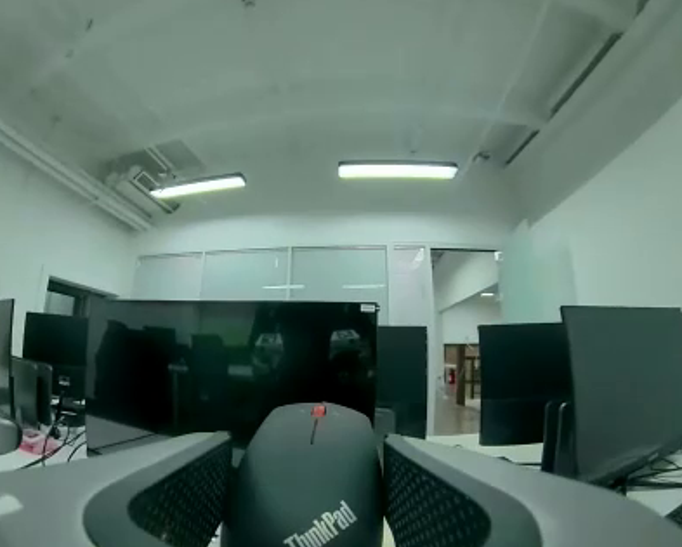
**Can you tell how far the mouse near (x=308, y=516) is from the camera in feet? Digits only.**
0.2

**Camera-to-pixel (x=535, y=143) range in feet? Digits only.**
8.5

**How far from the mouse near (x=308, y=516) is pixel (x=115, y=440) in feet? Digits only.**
1.9

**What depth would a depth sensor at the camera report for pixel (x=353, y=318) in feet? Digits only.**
1.3

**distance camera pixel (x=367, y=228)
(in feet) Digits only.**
10.2

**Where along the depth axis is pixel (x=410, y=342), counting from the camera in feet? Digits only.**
2.5

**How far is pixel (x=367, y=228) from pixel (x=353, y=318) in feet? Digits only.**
9.2

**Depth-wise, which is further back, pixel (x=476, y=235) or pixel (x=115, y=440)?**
pixel (x=476, y=235)

